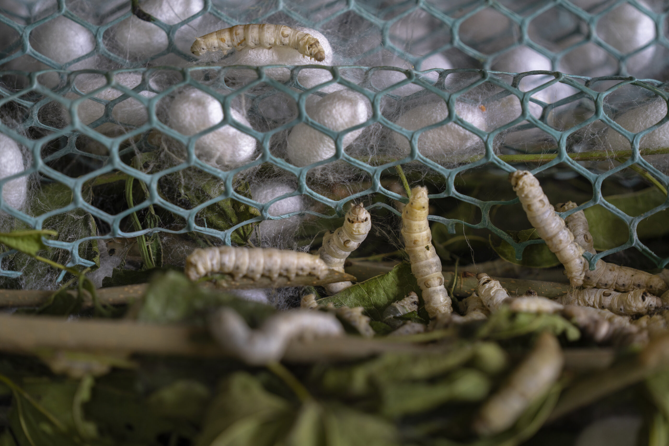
- depth order the surface at x=568, y=324 vs the surface at x=384, y=380 - farther: surface at x=568, y=324
- farther one between the surface at x=44, y=304 and the leaf stem seen at x=289, y=380: surface at x=44, y=304
- estimated depth of the surface at x=11, y=375 (centimetres): 26.1
- point-to-point distance the surface at x=384, y=380–the leaf stem seen at x=289, y=380 (centimetres): 3.1
- est. distance the surface at x=11, y=375 to the surface at x=568, y=324 (centimetres): 21.2
